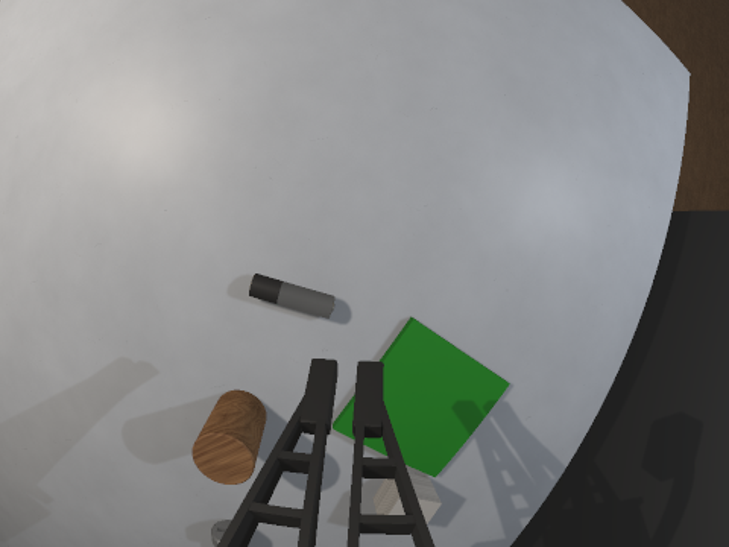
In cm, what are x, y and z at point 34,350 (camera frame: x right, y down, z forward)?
(-26.6, 6.0, 19.4)

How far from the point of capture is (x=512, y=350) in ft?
0.787

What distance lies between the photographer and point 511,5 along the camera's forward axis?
0.211 m

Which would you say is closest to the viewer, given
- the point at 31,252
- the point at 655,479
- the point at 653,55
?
the point at 31,252

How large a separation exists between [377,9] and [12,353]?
1.292 ft

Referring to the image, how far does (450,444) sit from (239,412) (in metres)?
0.150

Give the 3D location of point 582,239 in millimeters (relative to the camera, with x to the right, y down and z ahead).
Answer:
(168, -27, 238)

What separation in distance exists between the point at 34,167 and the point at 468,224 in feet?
1.076

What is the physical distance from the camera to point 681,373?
0.431 m

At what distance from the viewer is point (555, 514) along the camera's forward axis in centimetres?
54.7

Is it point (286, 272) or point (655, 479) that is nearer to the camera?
point (286, 272)

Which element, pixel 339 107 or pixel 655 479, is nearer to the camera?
pixel 339 107

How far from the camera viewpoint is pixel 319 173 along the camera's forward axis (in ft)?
0.690

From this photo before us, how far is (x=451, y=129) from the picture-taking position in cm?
21.7

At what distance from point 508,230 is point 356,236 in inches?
4.11

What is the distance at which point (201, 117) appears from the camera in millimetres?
197

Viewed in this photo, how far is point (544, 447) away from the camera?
0.840 ft
